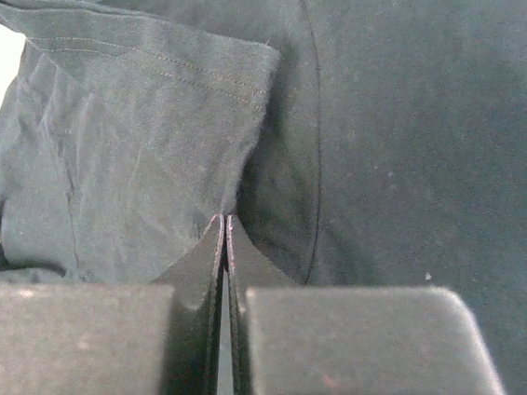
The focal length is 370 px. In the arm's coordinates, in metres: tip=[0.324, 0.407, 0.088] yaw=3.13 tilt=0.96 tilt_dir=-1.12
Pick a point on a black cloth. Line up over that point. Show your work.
Black cloth: pixel (379, 139)
Going straight down, the gripper lands at: (291, 205)
Gap right in the image ≈ 0.047 m
Gap up in the image ≈ 0.036 m
Image right, in the arm's axes = (cos(yaw), sin(yaw)) = (cos(3.13), sin(3.13)) = (-1.000, 0.012)
Image up, in the arm's axes = (-sin(yaw), cos(yaw)) = (-0.012, -1.000)
Move = gap right × image right + gap up × image up = 0.047 × (-1.000, 0.012) + 0.036 × (-0.012, -1.000) = (-0.047, -0.035) m
Target = tip + move = (0.324, 0.407) + (-0.047, -0.035) = (0.277, 0.372) m
Length of the move = √((-0.047)² + (-0.035)²) = 0.059 m
Lined up before moving (within 0.02 m)? 0.059 ≥ 0.02, so no
